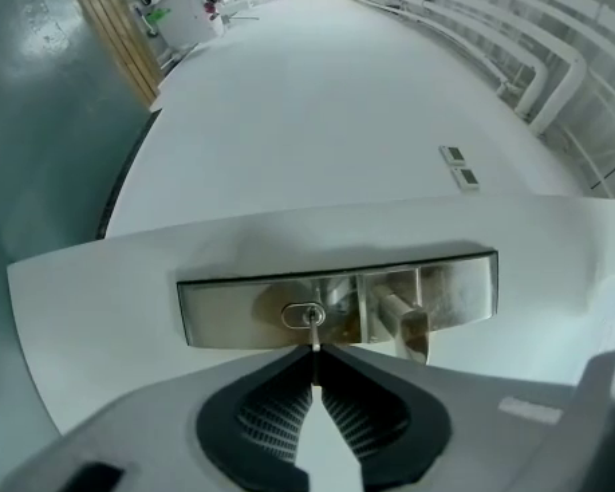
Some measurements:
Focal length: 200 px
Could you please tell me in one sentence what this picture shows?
A gripper is at the lock of a white door, with a thin metal piece between its fingertips and the keyhole, next to a shiny handle.
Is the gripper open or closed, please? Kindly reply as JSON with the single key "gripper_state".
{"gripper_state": "closed"}
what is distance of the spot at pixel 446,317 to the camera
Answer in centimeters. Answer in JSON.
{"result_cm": 14.8}
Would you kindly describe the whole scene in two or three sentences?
The wide-angle view shows a white door with a shiny metal plate that carries a keyhole and a handle, with the black fingers of a gripper in front of it. Beyond the door is a large white surface with two small pale boxes on it and white pipes along one side. A bluish-grey, glossy surface and some wood-coloured strips can be seen on the left.
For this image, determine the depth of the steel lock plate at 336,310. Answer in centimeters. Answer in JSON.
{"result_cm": 14.9}
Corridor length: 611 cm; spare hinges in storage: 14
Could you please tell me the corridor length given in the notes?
The corridor length is given as 611 cm.
